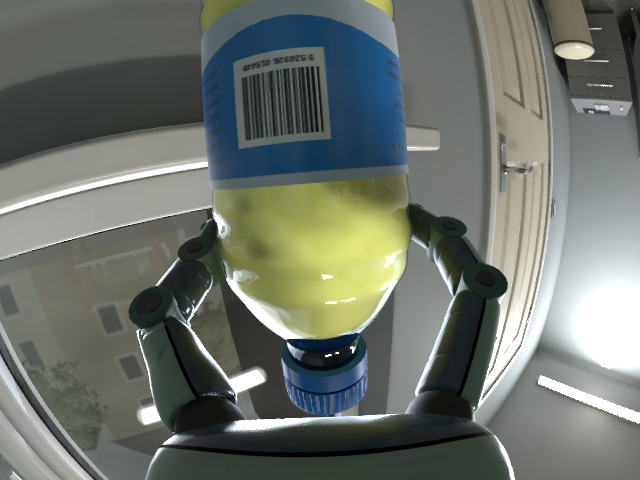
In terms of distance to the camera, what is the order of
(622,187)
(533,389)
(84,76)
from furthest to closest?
(533,389) → (622,187) → (84,76)

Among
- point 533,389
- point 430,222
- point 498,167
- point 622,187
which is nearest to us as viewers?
point 430,222

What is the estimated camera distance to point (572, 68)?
3.300ft

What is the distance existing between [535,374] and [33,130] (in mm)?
2888

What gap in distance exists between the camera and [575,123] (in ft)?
4.694

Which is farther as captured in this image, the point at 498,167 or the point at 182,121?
the point at 498,167

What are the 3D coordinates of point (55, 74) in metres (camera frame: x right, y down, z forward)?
(-0.219, -0.137, 0.136)

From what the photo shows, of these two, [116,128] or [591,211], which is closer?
[116,128]

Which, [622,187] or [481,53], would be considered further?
[622,187]

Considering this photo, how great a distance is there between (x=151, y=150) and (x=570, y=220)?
2.571 meters

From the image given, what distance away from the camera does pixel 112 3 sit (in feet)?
0.473

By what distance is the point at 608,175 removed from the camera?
1.308m

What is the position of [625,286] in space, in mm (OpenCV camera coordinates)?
(2357, 359, 1288)

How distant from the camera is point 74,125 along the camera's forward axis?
0.526ft

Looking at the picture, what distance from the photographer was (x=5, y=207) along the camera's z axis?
104 millimetres

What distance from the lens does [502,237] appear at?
69.3cm

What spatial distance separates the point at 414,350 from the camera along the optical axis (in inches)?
19.97

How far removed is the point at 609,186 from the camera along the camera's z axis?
1.319m

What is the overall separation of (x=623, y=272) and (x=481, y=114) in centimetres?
218.5

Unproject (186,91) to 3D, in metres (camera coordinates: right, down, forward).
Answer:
(-0.118, -0.131, 0.211)

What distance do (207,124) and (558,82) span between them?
6.957 ft

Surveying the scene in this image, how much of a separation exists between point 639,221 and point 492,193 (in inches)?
79.35

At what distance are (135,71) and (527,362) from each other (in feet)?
9.076
